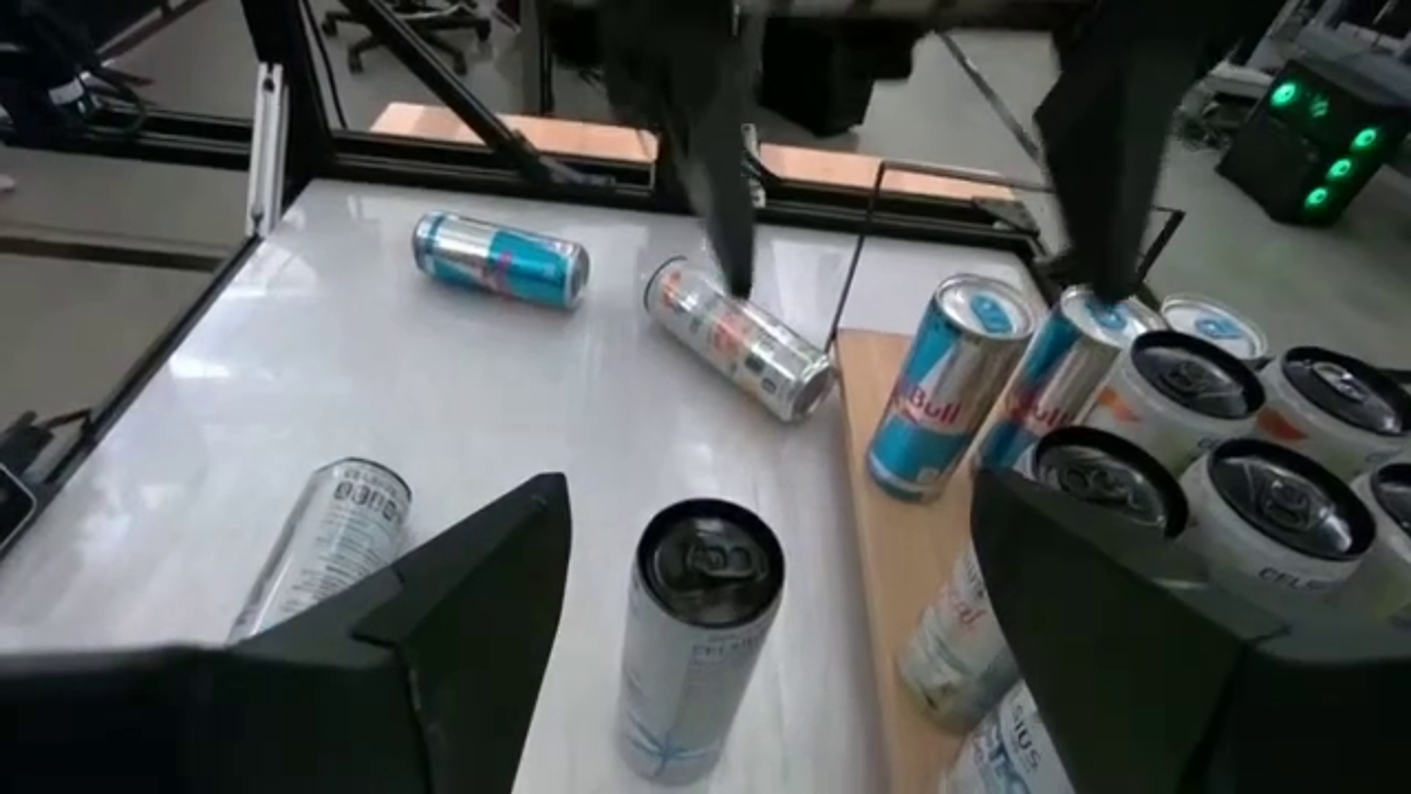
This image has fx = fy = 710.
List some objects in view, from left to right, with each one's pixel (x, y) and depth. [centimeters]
white can: [347, 523]; 36.3 cm
blue silver can: [450, 248]; 56.6 cm
white can: [706, 594]; 24.6 cm
white can: [746, 345]; 51.4 cm
wooden board: [816, 166]; 84.9 cm
wooden board: [907, 552]; 40.5 cm
white can: [957, 662]; 30.5 cm
blue silver can: [973, 331]; 34.3 cm
blue silver can: [1076, 347]; 35.5 cm
white can: [1176, 395]; 29.0 cm
white can: [1202, 316]; 37.6 cm
white can: [1266, 512]; 24.9 cm
white can: [1343, 413]; 29.3 cm
white can: [1381, 585]; 24.8 cm

